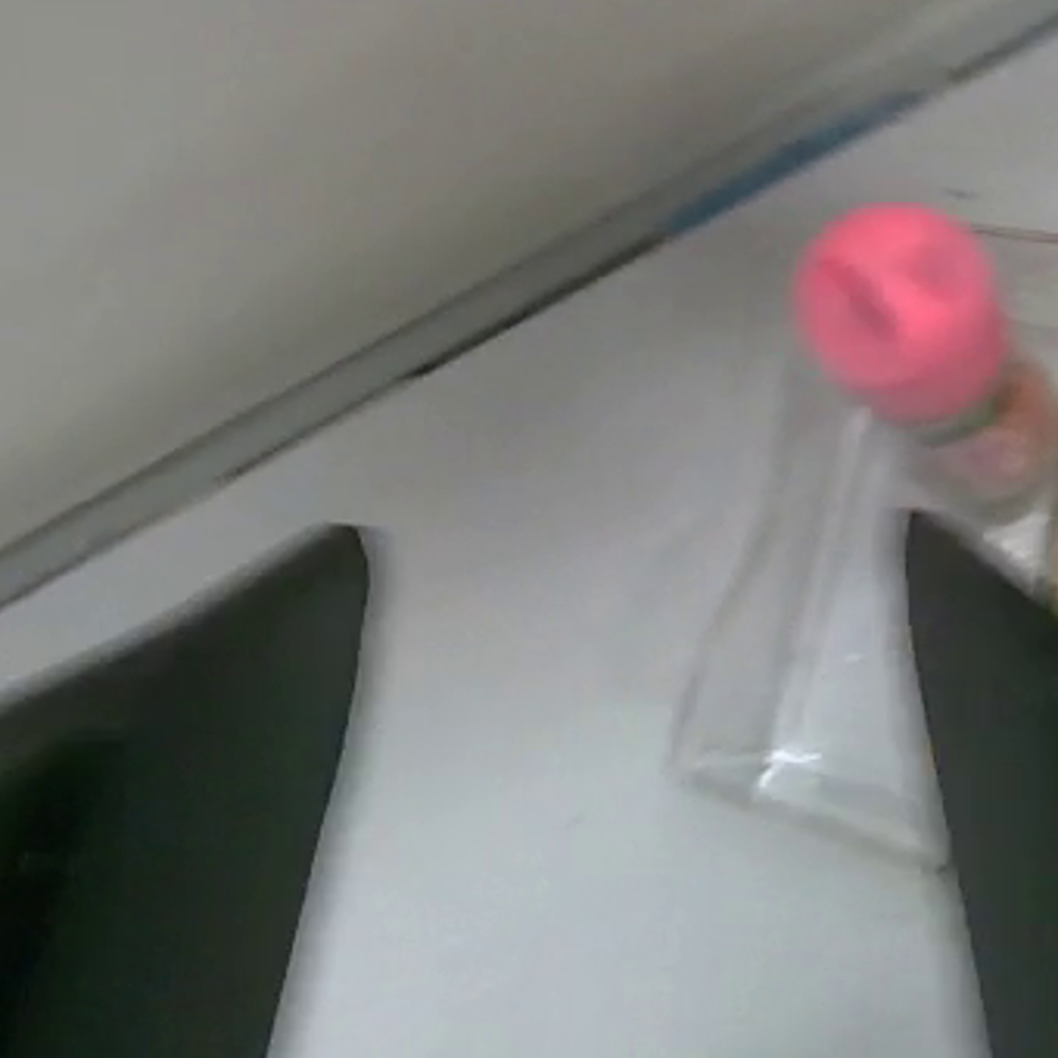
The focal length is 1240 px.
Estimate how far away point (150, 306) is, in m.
0.383
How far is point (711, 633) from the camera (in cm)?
38.9
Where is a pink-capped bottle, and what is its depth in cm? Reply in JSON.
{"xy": [903, 322], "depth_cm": 25.2}
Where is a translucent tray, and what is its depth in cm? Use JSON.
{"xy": [801, 720], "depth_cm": 37.3}
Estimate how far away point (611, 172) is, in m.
0.421
